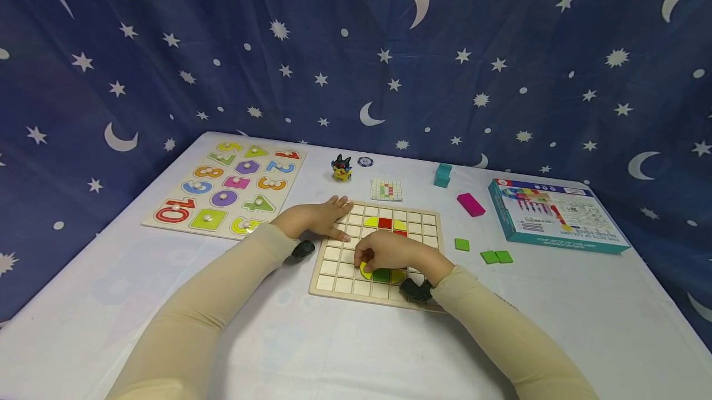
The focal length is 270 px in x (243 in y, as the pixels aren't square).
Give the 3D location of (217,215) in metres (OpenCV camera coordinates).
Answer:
(-0.254, 0.032, 0.489)

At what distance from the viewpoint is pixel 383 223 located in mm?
519

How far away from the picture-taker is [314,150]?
671 mm

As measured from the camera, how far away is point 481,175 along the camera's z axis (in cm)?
65.6

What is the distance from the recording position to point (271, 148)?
65.2 cm

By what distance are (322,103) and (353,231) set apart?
0.32 m

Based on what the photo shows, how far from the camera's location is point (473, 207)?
57.0cm

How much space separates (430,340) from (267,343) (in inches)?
8.90

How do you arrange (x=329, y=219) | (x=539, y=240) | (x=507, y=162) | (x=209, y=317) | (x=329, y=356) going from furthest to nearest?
(x=507, y=162), (x=539, y=240), (x=329, y=219), (x=329, y=356), (x=209, y=317)

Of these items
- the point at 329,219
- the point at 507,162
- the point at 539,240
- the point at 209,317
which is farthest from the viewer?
the point at 507,162

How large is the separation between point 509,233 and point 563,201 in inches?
6.92

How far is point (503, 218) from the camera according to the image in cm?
55.0

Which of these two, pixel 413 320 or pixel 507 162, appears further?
pixel 507 162

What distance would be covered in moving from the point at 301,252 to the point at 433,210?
29.3 cm

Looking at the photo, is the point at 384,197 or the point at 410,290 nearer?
the point at 410,290

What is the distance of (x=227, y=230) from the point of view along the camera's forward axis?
1.548 ft

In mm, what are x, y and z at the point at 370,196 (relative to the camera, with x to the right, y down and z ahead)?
(32, -10, 575)

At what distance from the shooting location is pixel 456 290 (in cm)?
33.0

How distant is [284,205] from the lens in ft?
1.74

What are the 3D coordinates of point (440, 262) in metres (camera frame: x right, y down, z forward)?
(0.114, 0.092, 0.357)

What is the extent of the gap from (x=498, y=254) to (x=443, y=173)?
0.769 ft

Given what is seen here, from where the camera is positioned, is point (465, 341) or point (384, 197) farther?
point (384, 197)

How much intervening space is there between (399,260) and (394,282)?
0.09 m
